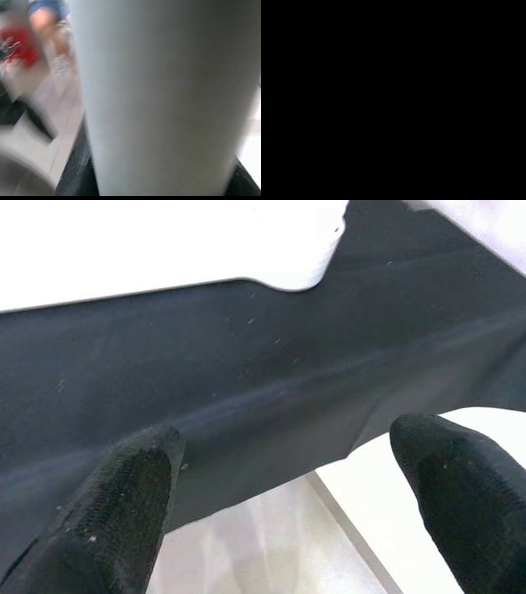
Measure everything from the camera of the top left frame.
Estimate the camera's range to the leg seen at (163, 94). Answer in centimetres. Answer: 4.7 centimeters
From where this photo was taken, how far away is pixel (131, 16)? Answer in centimetres. Answer: 4.1 centimeters
What is the depth value of pixel (149, 21)? Answer in centimetres. Answer: 4.1 centimeters
depth of pixel (149, 130)
Answer in centimetres. Answer: 5.1 centimeters
Depth of pixel (118, 127) from the viewer? Answer in centimetres. Answer: 5.3 centimeters
